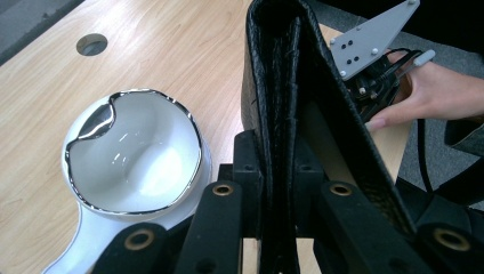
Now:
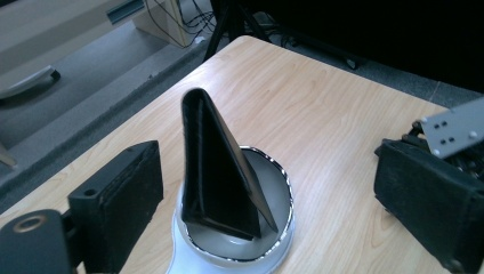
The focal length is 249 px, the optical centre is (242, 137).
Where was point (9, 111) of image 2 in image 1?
out of view
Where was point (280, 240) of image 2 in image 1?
[189, 185]
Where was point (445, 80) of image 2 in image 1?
[364, 15]
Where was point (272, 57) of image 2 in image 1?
out of view
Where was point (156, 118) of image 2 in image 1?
[40, 64]
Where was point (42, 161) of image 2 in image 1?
out of view
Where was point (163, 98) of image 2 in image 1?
[46, 39]
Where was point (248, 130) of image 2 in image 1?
[158, 72]
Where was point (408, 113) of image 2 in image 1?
hidden
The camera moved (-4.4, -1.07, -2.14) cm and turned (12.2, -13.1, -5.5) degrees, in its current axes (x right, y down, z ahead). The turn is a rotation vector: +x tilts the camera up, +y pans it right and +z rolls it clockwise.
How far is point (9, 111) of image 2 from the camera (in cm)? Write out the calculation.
In image 1: out of view, so can't triangulate
Depth ≈ 150.6 cm
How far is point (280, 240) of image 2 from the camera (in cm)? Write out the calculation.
In image 1: (189, 185)
Lens distortion: small
Without the rotation = (189, 185) rotated by (-12.2, 13.1, 5.5) degrees = (238, 238)
Parallax in x = 238 - 280 = -42 px
Pixels from centre = 238 - 242 = -4 px
Depth = (focal length * move right - pixels from centre * move ahead) / parallax = (249 * (-4.4) - (-4) * (-2.14)) / (-42) = (-1095.6 - 8.56) / (-42) = -1104.16 / (-42) = 26.3 cm
